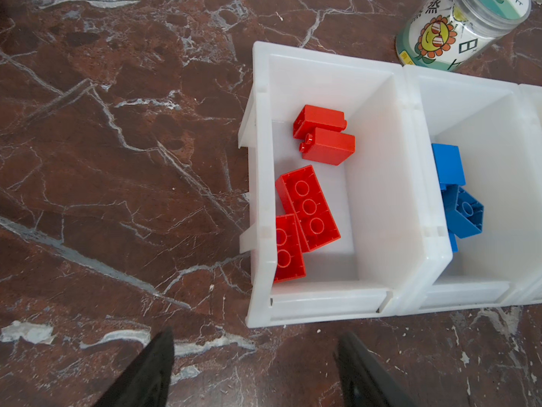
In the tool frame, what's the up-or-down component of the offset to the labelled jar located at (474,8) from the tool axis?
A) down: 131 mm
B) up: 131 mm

B

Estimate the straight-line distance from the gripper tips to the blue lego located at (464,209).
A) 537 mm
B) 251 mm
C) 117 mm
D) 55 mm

B

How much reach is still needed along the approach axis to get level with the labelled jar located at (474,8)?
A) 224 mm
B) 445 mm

A

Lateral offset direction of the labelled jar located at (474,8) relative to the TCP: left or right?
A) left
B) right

B

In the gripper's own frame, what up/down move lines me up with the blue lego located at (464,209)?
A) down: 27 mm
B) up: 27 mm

A

